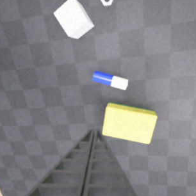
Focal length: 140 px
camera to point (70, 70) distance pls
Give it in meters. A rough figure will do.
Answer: 0.30 meters
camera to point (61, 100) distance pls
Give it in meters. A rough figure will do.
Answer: 0.33 meters
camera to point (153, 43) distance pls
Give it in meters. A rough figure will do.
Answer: 0.25 meters
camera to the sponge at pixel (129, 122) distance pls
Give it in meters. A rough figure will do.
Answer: 0.27 meters
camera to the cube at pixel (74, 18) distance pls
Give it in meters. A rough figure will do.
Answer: 0.23 meters
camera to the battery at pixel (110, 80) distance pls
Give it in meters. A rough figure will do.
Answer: 0.27 meters
